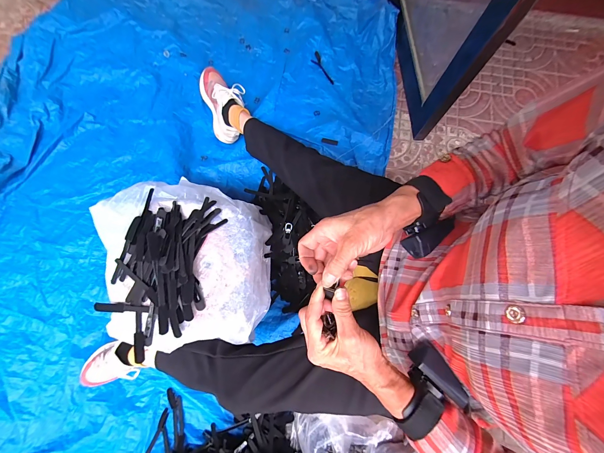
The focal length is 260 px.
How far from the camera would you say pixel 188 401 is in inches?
28.24

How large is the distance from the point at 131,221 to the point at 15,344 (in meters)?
0.606

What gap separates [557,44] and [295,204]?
137.7cm

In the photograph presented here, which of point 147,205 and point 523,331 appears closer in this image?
point 523,331

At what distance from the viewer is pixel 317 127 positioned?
91.8 centimetres

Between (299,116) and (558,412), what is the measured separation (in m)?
0.946

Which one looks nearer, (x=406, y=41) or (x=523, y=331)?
(x=523, y=331)

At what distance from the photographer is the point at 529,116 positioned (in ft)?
0.965

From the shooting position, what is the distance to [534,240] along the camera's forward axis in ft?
0.639

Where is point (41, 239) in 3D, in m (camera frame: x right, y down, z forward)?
(-0.815, 0.041, 0.814)

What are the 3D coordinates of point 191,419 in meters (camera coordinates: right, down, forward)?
(-0.302, 0.529, 0.711)

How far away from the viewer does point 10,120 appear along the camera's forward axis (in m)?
0.908

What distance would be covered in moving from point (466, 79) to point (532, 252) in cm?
59.0

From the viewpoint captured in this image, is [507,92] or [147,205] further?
[507,92]

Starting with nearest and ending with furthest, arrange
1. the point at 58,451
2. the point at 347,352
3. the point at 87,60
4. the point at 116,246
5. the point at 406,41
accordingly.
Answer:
the point at 347,352
the point at 116,246
the point at 58,451
the point at 406,41
the point at 87,60

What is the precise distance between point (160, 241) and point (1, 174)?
0.761 metres

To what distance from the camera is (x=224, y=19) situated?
1055mm

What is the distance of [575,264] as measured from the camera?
0.572 ft

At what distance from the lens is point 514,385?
0.183m

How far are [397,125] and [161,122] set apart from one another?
834 millimetres

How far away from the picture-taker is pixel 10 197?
846mm

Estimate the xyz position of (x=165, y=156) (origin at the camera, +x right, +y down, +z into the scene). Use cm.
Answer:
(-45.2, -23.0, 85.8)

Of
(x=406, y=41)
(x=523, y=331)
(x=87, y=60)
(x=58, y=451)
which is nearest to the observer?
(x=523, y=331)
